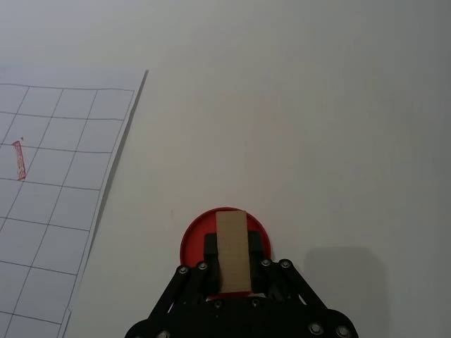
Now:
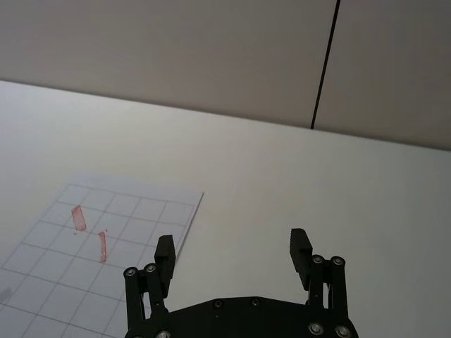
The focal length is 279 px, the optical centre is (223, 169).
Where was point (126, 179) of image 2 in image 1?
[41, 66]
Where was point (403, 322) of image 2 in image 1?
[418, 215]
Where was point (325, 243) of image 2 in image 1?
[317, 122]
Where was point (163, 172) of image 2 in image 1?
[90, 49]
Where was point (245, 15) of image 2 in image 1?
out of view
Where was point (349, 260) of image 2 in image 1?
[349, 143]
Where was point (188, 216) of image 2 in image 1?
[127, 106]
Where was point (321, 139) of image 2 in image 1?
out of view
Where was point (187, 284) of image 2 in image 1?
[130, 196]
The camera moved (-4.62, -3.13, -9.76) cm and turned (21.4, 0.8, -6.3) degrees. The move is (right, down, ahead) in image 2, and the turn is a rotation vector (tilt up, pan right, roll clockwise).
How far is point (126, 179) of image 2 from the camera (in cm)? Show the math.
In image 1: (41, 66)
Lens distortion: small
With the camera's turn undone = (41, 66) rotated by (-21.4, -0.8, 6.3) degrees = (55, 156)
Parallax in x = 55 − 126 = -71 px
Pixels from centre = 55 − 223 = -168 px
Depth = (focal length × move right − pixels from centre × move ahead) ÷ parallax = (279 × (-4.62) − (-168) × (-9.76)) ÷ (-71) = (-1288.98 − 1639.68) ÷ (-71) = -2928.66 ÷ (-71) = 41.2 cm
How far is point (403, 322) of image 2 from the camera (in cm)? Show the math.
In image 1: (418, 215)
Lens distortion: small
With the camera's turn undone = (418, 215) rotated by (-21.4, -0.8, 6.3) degrees = (430, 360)
Parallax in y = 360 − 322 = 38 px
Pixels from centre = 360 − 169 = 191 px
Depth = (focal length × move down − pixels from centre × move ahead) ÷ parallax = (279 × (-3.13) − 191 × (-9.76)) ÷ 38 = (-873.27 − (-1864.16)) ÷ 38 = 990.89 ÷ 38 = 26.1 cm
